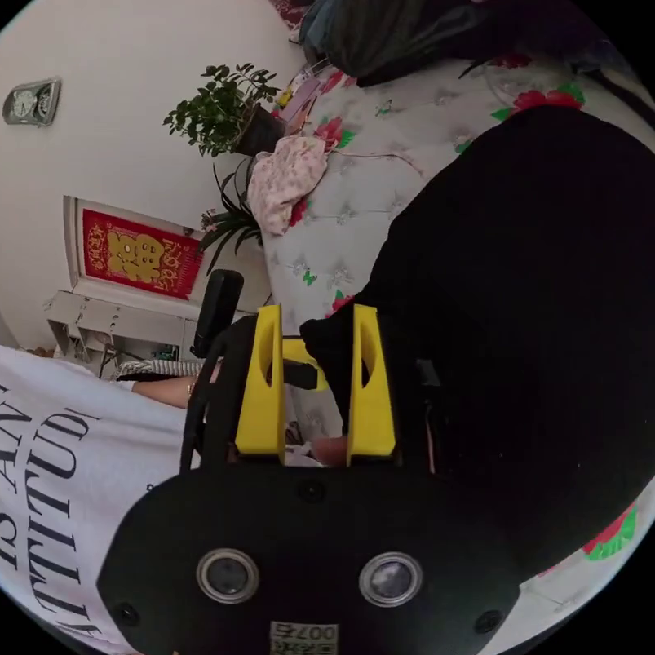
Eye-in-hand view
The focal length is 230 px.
Query: Give me the depth of the surface at (x=150, y=201). Give it in millimeters.
Result: 1055 millimetres
Query: Is the surface at (x=223, y=436) farther from the camera than the surface at (x=190, y=188)?
Result: No
Query: What's the depth of the surface at (x=199, y=176) in this frame? Give it in millimeters.
Result: 1084 millimetres
Query: How much is the distance from the surface at (x=199, y=176) to the surface at (x=250, y=418)? Give it in millimeters.
Result: 1599 millimetres
